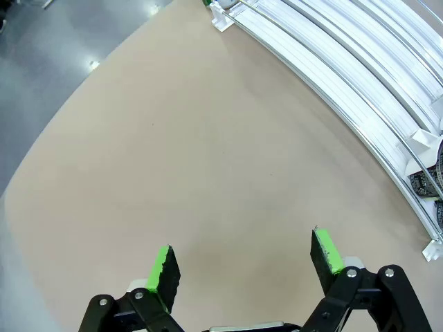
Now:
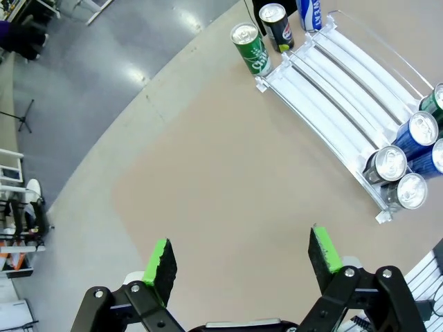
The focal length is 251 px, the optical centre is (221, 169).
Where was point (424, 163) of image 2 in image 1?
out of view
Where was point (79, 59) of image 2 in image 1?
[32, 45]
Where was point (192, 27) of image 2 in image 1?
[151, 6]
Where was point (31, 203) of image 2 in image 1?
out of view
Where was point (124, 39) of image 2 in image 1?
[79, 21]
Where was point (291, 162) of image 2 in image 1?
[275, 152]
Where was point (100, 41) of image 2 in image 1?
[54, 24]
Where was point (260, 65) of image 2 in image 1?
out of view
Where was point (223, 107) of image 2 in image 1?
[154, 58]
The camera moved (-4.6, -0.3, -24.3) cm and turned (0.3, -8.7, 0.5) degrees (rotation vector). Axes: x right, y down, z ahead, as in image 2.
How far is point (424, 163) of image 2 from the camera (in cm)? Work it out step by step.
In image 1: out of view, so can't triangulate
Depth by eye: about 29.4 cm
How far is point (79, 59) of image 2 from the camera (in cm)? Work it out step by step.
In image 1: (32, 45)
Lens distortion: too large to triangulate
Depth by eye: about 227.2 cm
